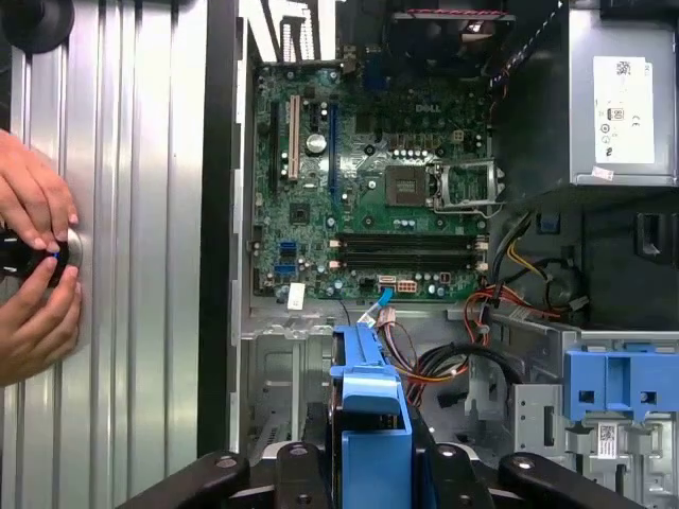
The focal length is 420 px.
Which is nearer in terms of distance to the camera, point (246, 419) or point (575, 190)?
point (575, 190)

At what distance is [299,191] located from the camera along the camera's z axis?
43.8 centimetres

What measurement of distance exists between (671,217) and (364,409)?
0.30 metres

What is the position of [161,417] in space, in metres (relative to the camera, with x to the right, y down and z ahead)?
(-0.192, 0.170, 0.450)

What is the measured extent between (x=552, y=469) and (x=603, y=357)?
222mm

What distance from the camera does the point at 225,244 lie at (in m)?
0.28

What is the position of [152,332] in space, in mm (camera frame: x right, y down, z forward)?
(-203, 78, 452)

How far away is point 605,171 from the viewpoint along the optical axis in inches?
11.78

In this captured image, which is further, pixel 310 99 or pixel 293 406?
pixel 310 99

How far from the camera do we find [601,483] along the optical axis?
0.29m

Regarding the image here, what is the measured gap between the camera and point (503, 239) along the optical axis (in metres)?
0.45

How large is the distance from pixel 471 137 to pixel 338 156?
5.55 inches

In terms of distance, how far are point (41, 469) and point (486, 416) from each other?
46.6 centimetres

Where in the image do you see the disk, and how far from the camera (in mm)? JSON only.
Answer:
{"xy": [371, 425], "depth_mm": 130}

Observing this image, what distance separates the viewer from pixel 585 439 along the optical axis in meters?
0.29

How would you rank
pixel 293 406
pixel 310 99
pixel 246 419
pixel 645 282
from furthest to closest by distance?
pixel 310 99
pixel 246 419
pixel 645 282
pixel 293 406

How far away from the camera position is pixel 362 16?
1.120ft

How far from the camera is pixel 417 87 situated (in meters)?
0.44
